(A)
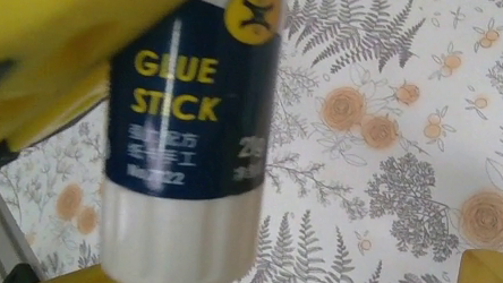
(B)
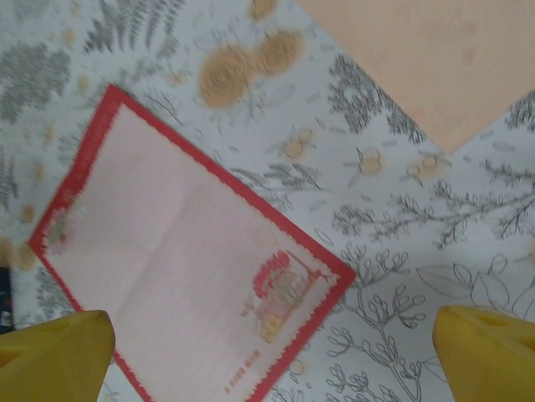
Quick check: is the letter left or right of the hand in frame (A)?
left
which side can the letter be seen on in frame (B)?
left
